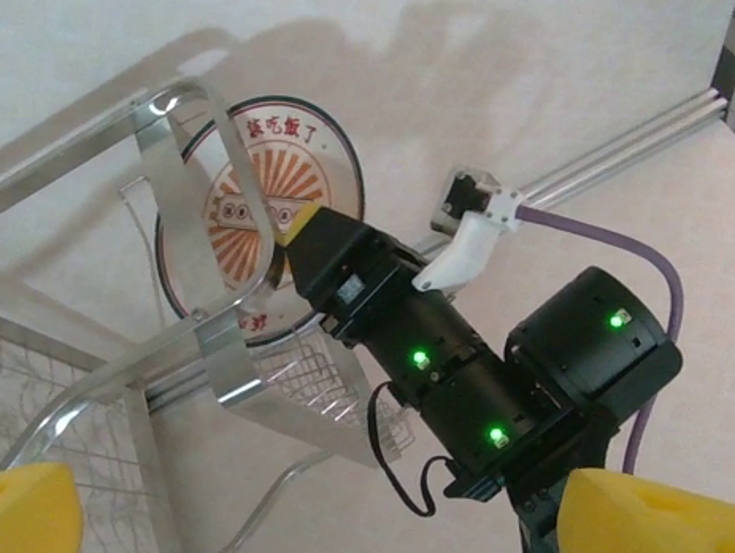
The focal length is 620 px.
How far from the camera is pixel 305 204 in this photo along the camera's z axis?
400mm

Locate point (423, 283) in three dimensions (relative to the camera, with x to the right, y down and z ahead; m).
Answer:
(0.032, 0.005, 0.369)

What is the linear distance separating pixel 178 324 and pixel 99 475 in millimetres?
476

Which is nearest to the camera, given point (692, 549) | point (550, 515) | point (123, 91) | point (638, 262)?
point (692, 549)

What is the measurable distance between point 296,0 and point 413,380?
353 millimetres

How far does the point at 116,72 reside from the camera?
0.523m

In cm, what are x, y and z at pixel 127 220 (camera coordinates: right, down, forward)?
(-26.5, -6.2, 66.9)

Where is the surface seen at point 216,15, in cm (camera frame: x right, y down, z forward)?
(-12.6, -21.7, 51.6)

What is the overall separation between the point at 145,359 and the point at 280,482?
39.2cm

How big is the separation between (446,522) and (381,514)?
0.286ft

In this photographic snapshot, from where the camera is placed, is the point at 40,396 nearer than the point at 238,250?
No

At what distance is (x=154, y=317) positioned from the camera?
83.6cm

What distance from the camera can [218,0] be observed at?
50.7 centimetres

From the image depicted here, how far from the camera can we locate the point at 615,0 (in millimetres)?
674

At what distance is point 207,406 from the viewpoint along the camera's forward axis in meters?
0.976

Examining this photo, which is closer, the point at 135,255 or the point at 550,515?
the point at 550,515

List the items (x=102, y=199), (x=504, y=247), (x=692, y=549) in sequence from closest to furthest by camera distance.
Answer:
(x=692, y=549), (x=102, y=199), (x=504, y=247)

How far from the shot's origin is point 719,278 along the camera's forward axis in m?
0.816

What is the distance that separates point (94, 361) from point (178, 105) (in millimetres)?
434

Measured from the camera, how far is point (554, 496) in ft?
1.023

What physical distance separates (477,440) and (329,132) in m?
0.221

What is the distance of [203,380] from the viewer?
98.1 centimetres

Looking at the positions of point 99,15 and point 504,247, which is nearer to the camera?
point 99,15
